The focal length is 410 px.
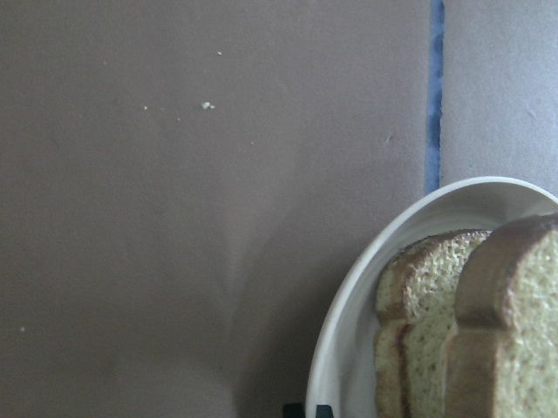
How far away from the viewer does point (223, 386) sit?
171mm

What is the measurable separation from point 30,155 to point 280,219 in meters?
0.101

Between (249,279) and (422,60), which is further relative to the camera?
(422,60)

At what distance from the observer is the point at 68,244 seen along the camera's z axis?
0.498 ft

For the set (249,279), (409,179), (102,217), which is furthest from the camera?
(409,179)

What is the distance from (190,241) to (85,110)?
0.215 ft

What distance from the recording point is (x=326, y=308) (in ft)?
0.627

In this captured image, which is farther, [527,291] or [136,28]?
[136,28]

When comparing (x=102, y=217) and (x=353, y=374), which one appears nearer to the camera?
(x=102, y=217)

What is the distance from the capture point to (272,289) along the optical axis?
0.181 metres

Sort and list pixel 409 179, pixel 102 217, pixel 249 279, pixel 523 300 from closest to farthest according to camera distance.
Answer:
pixel 523 300 → pixel 102 217 → pixel 249 279 → pixel 409 179

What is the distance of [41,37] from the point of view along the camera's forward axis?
0.498 feet

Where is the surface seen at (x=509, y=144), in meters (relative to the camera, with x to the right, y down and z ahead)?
(0.139, -0.040, 0.244)

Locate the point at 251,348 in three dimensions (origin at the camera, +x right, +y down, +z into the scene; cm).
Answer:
(-1.2, 6.0, 17.6)

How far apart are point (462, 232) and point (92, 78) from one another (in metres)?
0.167

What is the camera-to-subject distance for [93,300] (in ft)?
0.506

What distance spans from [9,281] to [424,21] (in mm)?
233

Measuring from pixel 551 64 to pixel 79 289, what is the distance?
0.303m

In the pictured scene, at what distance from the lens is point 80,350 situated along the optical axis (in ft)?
0.497

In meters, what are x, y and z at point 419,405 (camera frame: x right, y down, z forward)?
(0.051, 0.071, 0.147)

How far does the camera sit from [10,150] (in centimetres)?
14.6

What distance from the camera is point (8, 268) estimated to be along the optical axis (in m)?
0.144

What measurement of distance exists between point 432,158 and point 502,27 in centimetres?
10.3
